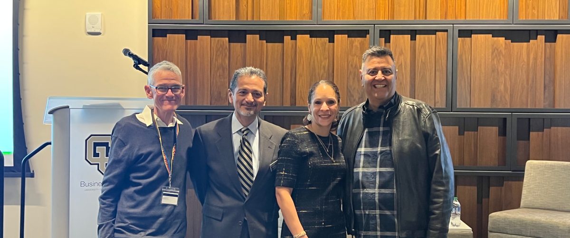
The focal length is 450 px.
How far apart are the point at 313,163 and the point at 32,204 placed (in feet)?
8.95

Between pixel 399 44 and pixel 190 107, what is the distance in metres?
1.65

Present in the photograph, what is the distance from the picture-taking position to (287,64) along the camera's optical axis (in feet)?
11.3

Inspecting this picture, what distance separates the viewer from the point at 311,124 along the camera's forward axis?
81.0 inches

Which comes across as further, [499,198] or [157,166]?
[499,198]

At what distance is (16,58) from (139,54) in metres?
0.95

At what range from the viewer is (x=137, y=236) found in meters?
1.87

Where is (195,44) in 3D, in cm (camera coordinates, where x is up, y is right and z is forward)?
(57, -68, 345)

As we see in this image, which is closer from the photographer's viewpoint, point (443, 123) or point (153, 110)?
point (153, 110)

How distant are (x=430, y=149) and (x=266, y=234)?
0.81 meters

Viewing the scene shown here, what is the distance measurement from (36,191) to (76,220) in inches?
69.9

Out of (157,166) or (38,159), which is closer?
(157,166)

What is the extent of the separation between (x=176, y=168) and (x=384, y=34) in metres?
2.09

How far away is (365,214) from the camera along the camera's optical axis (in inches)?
79.7

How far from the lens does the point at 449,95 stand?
133 inches

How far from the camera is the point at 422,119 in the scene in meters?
2.01

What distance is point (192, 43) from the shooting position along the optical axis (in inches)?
136

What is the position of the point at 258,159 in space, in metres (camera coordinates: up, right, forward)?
(-0.18, -0.12, 2.05)

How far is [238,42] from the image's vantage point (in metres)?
3.47

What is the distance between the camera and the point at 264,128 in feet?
6.97

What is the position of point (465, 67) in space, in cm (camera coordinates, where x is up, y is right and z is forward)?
(38, 135, 338)
